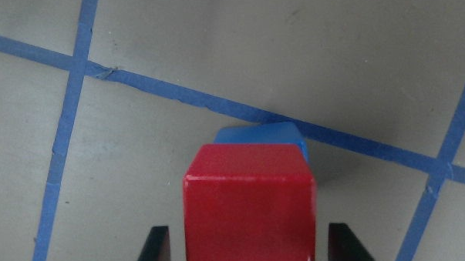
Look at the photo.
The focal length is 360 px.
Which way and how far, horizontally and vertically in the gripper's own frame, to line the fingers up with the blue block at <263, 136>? 1.1 centimetres right, then 4.0 centimetres up
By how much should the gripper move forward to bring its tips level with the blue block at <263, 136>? around 3.7 centimetres
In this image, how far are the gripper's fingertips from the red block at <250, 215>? around 3.3 centimetres
